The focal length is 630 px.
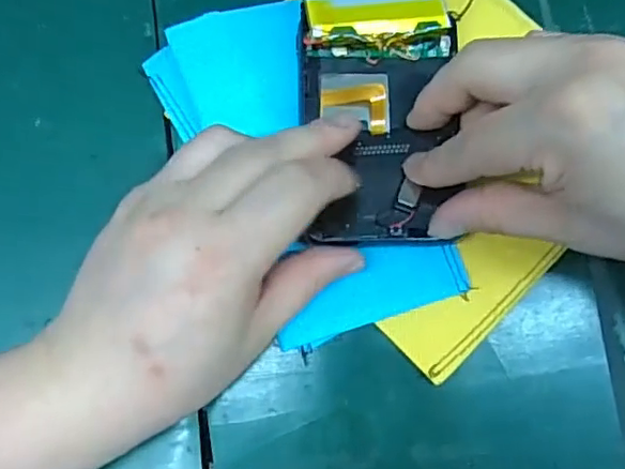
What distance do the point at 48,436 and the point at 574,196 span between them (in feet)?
0.642

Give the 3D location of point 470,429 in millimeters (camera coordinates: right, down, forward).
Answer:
(67, 83, 269)

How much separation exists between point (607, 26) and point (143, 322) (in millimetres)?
250

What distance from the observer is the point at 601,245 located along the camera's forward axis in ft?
0.710

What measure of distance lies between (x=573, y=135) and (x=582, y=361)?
12.4 cm

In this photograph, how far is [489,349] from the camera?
0.275 metres

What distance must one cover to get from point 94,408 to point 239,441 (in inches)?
2.90

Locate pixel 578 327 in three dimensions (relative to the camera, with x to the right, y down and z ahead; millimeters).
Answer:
(118, 41, 276)

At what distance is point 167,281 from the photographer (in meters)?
0.210

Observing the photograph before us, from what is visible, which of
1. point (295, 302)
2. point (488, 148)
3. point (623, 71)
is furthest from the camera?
point (295, 302)

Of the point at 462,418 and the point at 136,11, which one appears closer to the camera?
the point at 462,418

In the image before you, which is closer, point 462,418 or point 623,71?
point 623,71

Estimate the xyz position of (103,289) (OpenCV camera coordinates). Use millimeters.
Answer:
(-74, 19, 224)

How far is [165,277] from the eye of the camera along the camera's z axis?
21.0 centimetres

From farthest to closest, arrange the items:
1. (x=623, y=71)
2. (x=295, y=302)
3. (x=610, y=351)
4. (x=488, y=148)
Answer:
(x=610, y=351) > (x=295, y=302) > (x=488, y=148) > (x=623, y=71)

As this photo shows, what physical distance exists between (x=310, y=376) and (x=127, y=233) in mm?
105

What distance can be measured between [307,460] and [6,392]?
0.397 ft

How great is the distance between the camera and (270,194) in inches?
8.37

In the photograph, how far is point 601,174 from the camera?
0.641 feet

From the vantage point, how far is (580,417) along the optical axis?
27.2cm

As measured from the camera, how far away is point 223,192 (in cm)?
21.5

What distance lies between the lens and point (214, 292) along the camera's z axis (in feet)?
0.675

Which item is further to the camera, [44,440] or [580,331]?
[580,331]
